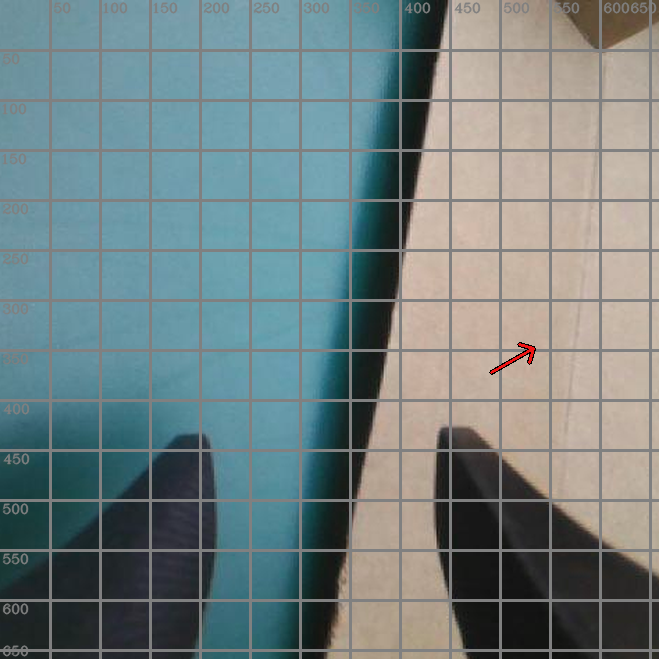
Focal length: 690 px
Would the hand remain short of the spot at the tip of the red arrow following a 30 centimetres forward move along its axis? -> nope
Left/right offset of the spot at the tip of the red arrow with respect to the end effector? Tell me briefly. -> Should be 7.7 centimetres to the right.
